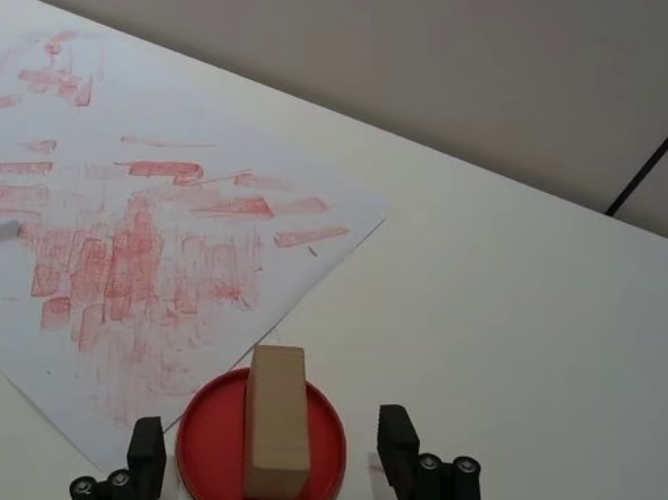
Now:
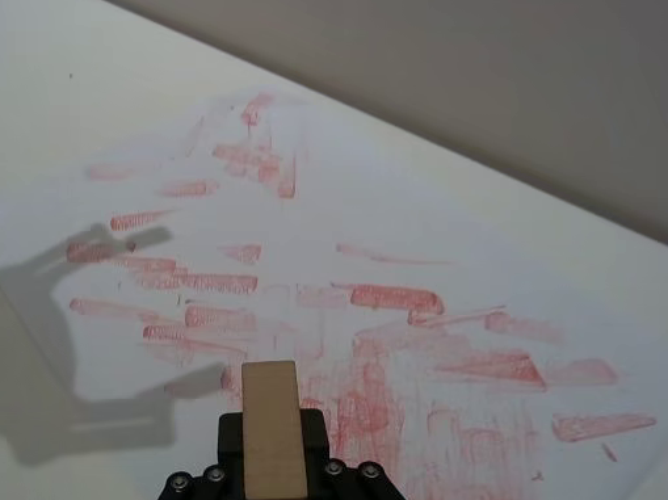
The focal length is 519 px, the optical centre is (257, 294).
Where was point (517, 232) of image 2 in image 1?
[266, 121]
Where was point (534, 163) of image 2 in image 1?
[282, 72]
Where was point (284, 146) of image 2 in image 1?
[81, 69]
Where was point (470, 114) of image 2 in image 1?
[231, 37]
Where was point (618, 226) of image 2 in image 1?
[342, 114]
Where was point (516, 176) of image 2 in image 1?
[273, 86]
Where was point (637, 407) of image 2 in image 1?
[337, 224]
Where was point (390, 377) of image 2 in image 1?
[155, 219]
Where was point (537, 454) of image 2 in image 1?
[262, 258]
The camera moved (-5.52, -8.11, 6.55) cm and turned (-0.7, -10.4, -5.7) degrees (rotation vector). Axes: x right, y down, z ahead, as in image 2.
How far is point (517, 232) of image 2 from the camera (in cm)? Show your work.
In image 1: (266, 121)
Lens distortion: small
Without the rotation = (266, 121) rotated by (0.7, 10.4, 5.7) degrees = (380, 116)
Disparity in x = 380 - 517 = -137 px
Pixels from centre = 380 - 257 = 123 px
Depth = (focal length * move right - pixels from centre * move ahead) / disparity = (519 * (-5.52) - 123 * 6.55) / (-137) = (-2864.88 - 805.65) / (-137) = -3670.53 / (-137) = 26.8 cm
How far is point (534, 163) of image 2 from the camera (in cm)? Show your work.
In image 1: (282, 72)
Lens distortion: small
Without the rotation = (282, 72) rotated by (0.7, 10.4, 5.7) degrees = (402, 66)
Disparity in x = 402 - 534 = -132 px
Pixels from centre = 402 - 257 = 145 px
Depth = (focal length * move right - pixels from centre * move ahead) / disparity = (519 * (-5.52) - 145 * 6.55) / (-132) = (-2864.88 - 949.75) / (-132) = -3814.63 / (-132) = 28.9 cm
